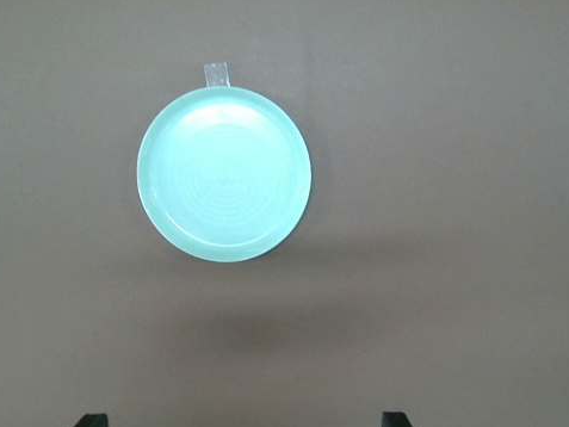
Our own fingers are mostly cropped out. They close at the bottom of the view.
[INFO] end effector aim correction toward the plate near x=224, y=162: 4.4 cm to the left, then 12.5 cm up
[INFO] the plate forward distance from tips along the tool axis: 34.7 cm
